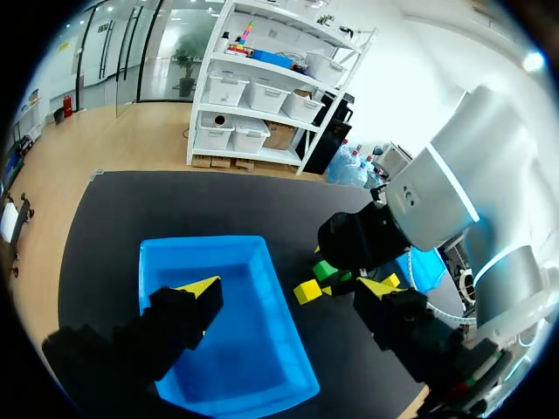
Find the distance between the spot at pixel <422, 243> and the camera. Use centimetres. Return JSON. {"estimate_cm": 14.6}
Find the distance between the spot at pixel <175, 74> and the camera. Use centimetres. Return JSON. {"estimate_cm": 170.4}
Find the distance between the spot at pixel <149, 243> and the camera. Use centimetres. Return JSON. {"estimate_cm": 17.8}
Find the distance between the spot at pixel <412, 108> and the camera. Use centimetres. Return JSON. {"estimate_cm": 208.0}
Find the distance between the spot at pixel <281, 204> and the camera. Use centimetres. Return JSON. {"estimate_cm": 41.9}
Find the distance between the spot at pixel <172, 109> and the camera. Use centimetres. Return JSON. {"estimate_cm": 194.2}
